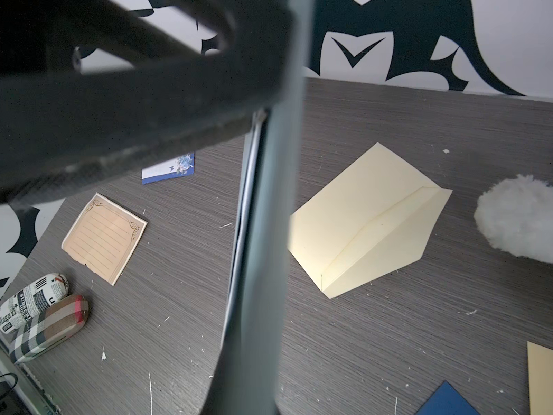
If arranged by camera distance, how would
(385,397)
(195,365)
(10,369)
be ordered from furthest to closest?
(10,369) → (195,365) → (385,397)

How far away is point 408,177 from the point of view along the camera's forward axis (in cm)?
37.6

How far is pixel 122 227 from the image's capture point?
43.1 centimetres

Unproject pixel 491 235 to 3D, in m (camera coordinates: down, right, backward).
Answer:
(0.027, 0.219, -0.273)

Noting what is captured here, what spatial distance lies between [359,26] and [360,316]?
1.385 feet

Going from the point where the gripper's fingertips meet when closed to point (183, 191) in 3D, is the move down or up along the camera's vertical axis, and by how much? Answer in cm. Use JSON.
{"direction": "up", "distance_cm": 8.0}

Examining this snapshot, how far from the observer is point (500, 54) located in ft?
1.26

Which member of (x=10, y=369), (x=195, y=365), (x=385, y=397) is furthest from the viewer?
(x=10, y=369)

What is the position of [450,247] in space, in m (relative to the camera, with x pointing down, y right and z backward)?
(0.048, 0.221, -0.334)

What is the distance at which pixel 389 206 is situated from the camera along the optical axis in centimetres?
36.3

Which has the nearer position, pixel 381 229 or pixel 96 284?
pixel 381 229

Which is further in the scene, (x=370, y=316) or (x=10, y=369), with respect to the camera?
(x=10, y=369)

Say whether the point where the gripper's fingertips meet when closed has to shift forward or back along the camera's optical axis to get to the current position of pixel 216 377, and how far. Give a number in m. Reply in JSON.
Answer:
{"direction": "back", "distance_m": 0.027}

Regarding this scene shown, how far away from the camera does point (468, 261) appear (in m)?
0.33

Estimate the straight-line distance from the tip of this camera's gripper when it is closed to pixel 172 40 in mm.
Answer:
106

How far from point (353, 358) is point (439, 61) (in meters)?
0.44

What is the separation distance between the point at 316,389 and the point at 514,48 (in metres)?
0.51

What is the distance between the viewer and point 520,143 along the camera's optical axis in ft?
1.22

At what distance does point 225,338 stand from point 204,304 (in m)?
0.31

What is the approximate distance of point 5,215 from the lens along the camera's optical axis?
0.44 meters

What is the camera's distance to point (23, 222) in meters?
0.47

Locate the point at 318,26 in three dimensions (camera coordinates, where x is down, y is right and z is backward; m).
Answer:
(-0.299, 0.070, -0.429)

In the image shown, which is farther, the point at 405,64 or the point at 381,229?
the point at 405,64

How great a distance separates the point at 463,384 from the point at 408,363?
0.169 feet

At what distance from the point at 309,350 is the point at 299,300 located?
59 mm

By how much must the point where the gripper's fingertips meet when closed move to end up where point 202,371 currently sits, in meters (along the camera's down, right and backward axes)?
(0.172, -0.097, -0.229)

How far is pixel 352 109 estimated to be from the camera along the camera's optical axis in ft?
1.46
